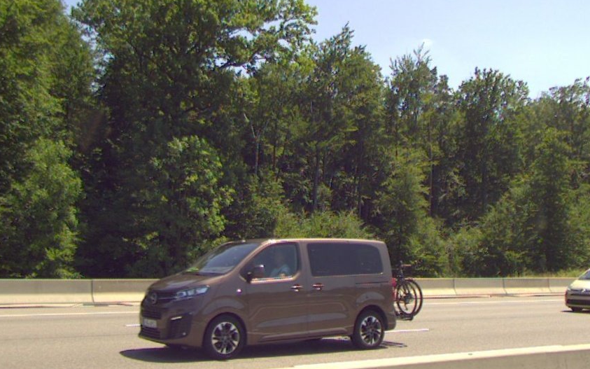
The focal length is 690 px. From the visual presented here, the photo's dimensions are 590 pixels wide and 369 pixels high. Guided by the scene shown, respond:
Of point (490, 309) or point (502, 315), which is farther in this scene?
point (490, 309)

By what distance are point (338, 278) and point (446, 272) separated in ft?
8.11

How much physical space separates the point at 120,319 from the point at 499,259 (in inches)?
2450

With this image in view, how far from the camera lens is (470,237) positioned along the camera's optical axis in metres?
75.8

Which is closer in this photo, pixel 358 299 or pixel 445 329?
pixel 358 299

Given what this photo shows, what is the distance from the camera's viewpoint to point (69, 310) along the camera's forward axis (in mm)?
17816

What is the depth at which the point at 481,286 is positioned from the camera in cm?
1394

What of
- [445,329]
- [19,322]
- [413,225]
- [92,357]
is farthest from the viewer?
[413,225]

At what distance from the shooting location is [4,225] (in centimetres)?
3873

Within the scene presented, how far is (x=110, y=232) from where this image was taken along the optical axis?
151ft

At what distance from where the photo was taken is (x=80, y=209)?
1866 inches

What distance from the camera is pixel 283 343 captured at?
11767 millimetres

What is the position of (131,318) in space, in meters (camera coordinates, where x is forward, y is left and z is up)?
(15.87, 3.89, -3.03)

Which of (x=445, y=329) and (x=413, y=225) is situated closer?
(x=445, y=329)

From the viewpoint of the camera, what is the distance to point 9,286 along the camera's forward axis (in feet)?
69.9

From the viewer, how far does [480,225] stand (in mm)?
75929

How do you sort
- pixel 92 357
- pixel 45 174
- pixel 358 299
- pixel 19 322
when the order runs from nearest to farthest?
pixel 92 357 → pixel 358 299 → pixel 19 322 → pixel 45 174

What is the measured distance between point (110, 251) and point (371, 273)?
124 ft

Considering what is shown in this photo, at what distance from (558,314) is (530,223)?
63173 mm

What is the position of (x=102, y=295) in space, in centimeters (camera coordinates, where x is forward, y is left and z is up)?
(2282, 658, -363)

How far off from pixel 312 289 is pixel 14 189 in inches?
1483

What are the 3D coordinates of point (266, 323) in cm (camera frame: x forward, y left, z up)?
(1135, 48, -223)

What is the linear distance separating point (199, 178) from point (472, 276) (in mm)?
33403
